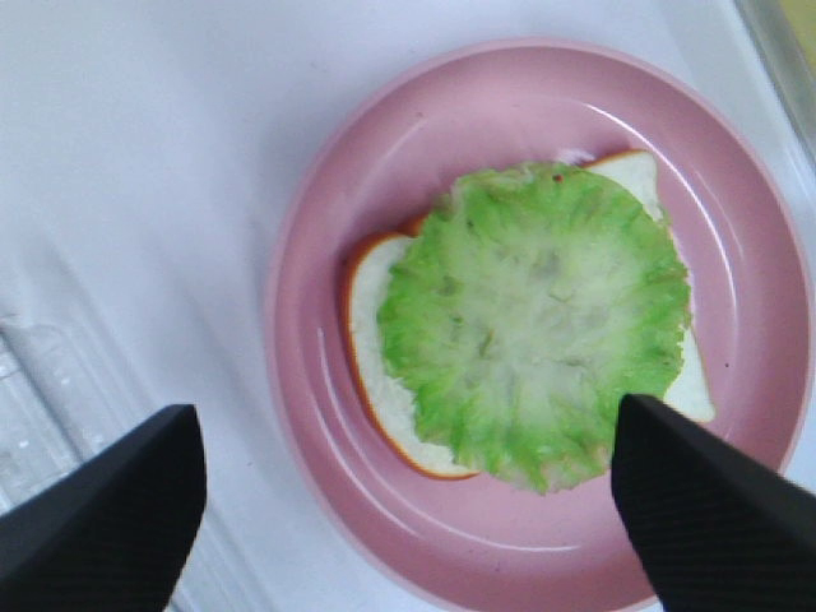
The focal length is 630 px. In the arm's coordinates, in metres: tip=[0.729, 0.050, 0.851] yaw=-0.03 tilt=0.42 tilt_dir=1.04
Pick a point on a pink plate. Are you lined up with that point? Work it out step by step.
Pink plate: at (477, 542)
Spot straight below the gripper: (333, 365)
Offset right in the picture: about 0.057 m
Offset up in the picture: about -0.068 m
Picture right, in the arm's axes = (cos(yaw), sin(yaw)) = (cos(-0.03), sin(-0.03)) = (1.000, -0.030)
Picture up, in the arm's axes = (-sin(yaw), cos(yaw)) = (0.030, 1.000)
Move = offset right * picture right + offset up * picture up = 0.057 * (1.000, -0.030) + (-0.068) * (0.030, 1.000) = (0.055, -0.070) m
Target = tip + move = (0.729, 0.050) + (0.055, -0.070) = (0.784, -0.020) m
Length of the move = sqrt(0.055^2 + (-0.070)^2) = 0.089 m
Lined up (within 0.02 m)? 0.089 >= 0.02, so no
